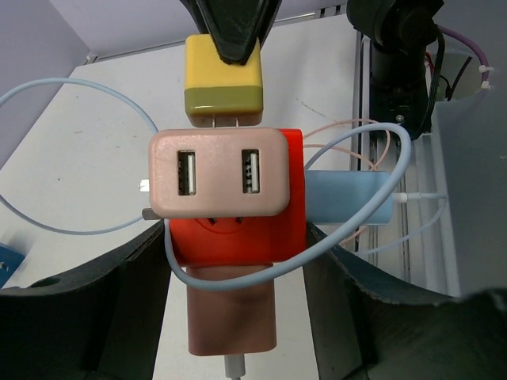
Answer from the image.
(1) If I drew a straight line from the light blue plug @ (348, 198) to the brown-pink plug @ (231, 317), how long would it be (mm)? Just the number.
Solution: 75
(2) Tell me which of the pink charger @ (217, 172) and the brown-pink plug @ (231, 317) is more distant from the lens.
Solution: brown-pink plug
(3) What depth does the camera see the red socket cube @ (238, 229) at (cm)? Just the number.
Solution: 12.6
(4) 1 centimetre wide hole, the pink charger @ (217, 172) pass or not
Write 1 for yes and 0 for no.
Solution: 0
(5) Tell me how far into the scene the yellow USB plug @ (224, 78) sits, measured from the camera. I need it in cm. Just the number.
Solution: 16.1
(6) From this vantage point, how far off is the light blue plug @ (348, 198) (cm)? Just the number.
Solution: 14.1
